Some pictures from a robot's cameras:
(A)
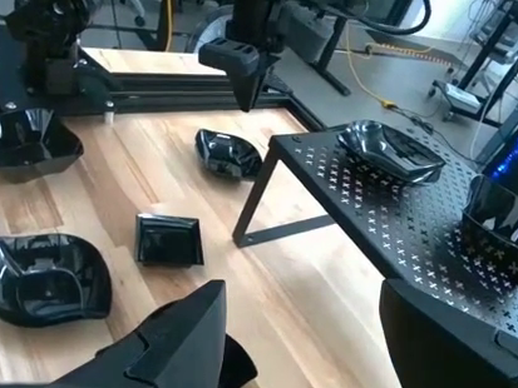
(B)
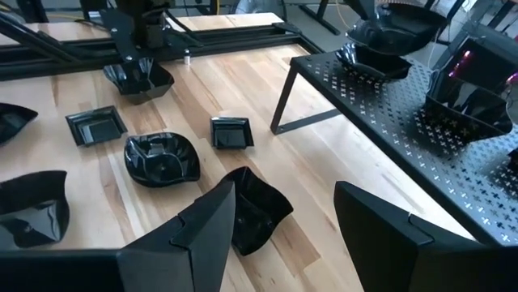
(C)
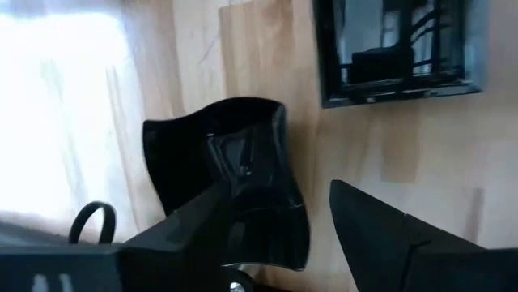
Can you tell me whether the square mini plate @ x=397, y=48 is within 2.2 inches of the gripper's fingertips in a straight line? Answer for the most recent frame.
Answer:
no
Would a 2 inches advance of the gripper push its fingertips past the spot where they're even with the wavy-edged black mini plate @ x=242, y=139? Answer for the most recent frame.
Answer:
yes
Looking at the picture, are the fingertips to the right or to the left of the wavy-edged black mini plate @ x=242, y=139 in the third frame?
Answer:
right
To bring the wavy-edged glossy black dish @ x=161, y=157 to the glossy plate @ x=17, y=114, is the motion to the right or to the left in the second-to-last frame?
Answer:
left
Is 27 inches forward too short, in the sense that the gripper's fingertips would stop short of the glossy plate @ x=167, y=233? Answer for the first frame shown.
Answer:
no
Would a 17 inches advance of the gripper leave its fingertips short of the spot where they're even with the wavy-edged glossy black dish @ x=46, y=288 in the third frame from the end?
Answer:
no
